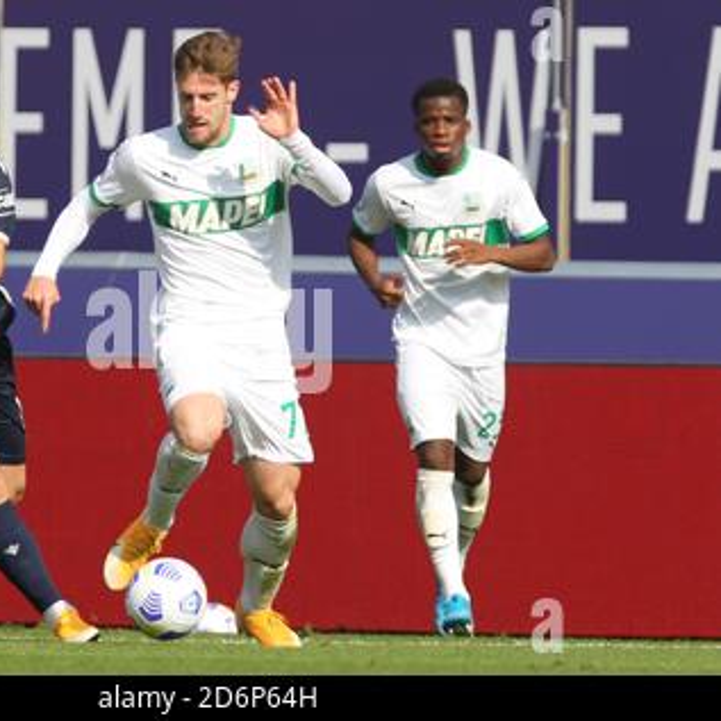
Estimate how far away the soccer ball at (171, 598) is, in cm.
1211.7
